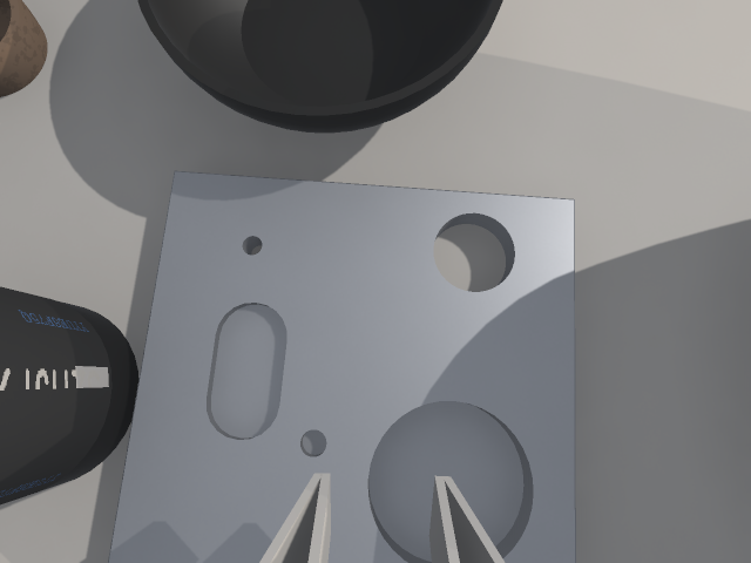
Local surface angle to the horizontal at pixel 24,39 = 87°
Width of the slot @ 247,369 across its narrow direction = 20 millimetres
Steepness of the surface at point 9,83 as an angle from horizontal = 81°
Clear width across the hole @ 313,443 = 7 millimetres
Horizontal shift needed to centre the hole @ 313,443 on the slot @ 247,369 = 27 millimetres
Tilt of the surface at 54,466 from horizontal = 90°
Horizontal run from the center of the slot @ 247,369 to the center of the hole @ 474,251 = 71 millimetres
